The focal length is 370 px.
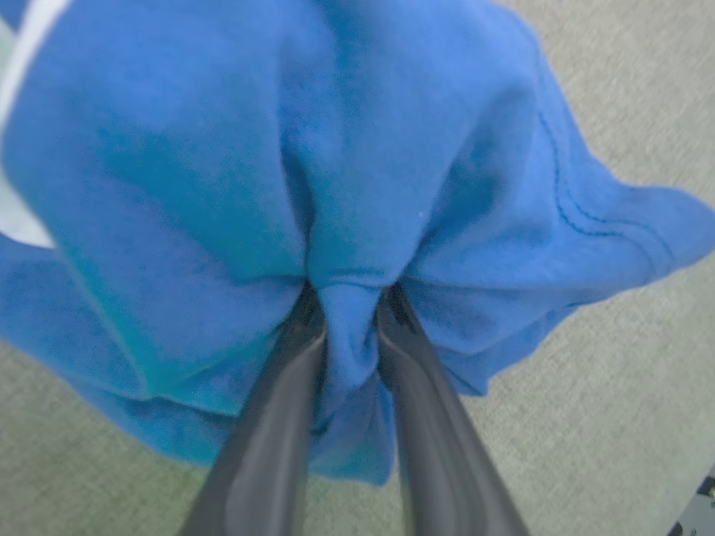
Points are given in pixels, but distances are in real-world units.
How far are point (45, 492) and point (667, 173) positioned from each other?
246 mm

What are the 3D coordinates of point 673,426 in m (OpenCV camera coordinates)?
(0.127, 0.064, 0.149)

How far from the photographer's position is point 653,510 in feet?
0.477

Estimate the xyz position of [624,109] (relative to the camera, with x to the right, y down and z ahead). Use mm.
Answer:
(109, -65, 149)

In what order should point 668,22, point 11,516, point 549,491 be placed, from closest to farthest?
1. point 11,516
2. point 549,491
3. point 668,22

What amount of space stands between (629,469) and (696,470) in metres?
0.037

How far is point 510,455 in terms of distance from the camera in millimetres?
130

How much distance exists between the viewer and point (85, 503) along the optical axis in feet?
0.317

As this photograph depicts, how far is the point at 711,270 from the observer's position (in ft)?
0.514

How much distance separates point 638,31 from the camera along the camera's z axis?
0.154m

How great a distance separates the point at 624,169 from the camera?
0.484 feet

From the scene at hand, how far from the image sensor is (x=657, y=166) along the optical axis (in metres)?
0.152

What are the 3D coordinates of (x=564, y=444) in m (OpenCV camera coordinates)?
(0.075, 0.064, 0.135)

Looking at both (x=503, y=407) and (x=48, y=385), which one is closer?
(x=48, y=385)

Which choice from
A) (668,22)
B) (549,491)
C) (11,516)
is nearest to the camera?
(11,516)

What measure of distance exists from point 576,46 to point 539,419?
0.146m

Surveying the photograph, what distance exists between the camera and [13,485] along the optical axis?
0.304 feet

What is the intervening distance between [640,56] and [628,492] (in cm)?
17.8

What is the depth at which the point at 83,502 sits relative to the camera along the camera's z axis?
3.80 inches

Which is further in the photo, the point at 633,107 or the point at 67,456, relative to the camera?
the point at 633,107

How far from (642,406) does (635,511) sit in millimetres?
41

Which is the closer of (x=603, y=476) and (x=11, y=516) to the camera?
(x=11, y=516)
